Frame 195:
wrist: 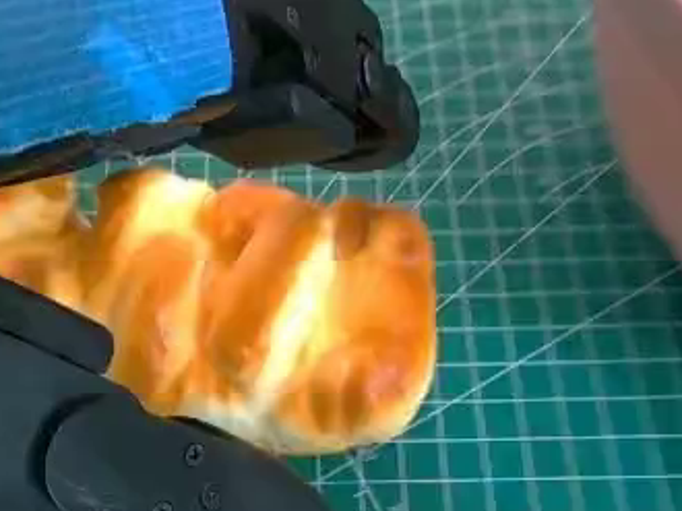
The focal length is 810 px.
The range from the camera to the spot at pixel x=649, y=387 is 20 cm.
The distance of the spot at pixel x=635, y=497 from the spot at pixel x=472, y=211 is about 8 cm.
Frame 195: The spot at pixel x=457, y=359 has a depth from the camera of 20 cm.
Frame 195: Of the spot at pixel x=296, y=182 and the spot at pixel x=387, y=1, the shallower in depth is the spot at pixel x=296, y=182.
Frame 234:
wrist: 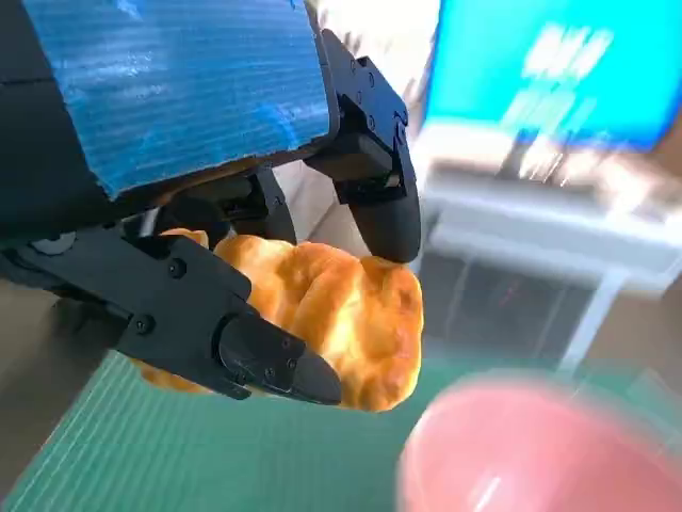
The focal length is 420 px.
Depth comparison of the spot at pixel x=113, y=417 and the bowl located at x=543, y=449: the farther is the spot at pixel x=113, y=417.
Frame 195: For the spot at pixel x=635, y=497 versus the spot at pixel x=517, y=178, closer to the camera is the spot at pixel x=635, y=497.
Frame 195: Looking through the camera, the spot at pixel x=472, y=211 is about 23 cm away.
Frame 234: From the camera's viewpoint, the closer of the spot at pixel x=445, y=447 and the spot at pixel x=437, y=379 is the spot at pixel x=445, y=447.
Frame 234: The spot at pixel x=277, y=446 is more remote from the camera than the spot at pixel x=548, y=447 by 6 cm.
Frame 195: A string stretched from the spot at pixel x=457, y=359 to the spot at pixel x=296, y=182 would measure 7 cm.
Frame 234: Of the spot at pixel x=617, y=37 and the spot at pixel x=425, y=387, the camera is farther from the spot at pixel x=617, y=37.
